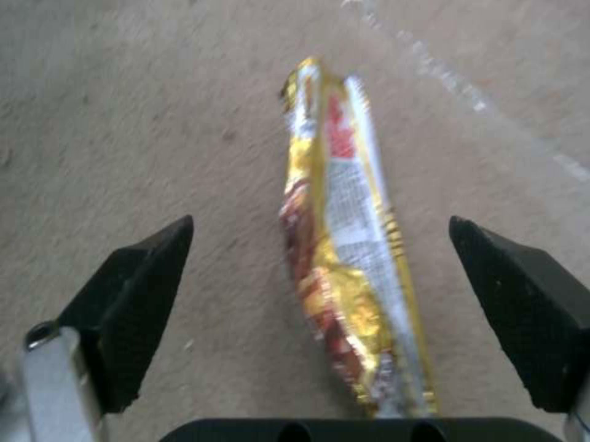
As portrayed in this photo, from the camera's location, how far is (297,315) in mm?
183

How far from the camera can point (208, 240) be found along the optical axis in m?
0.199

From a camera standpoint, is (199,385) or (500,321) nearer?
(500,321)

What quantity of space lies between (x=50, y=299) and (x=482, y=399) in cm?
25.7

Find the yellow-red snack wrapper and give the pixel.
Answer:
[347,245]

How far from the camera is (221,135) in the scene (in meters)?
0.228

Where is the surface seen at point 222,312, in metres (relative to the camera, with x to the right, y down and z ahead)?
(-0.045, 0.040, 0.184)

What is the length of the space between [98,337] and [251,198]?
0.148 m

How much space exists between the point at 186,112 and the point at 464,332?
22.7 centimetres

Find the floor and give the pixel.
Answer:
(122, 123)

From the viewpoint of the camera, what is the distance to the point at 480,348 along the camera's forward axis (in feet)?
0.578

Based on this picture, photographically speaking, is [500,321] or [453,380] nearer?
[500,321]

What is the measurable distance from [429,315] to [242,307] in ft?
0.377

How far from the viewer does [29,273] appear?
0.185m

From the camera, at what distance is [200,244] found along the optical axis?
198 millimetres

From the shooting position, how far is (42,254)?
0.190 meters

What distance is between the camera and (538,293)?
0.078m

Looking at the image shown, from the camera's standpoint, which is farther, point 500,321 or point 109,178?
point 109,178

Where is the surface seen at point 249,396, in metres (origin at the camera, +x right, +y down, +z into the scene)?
(-0.025, 0.072, 0.168)
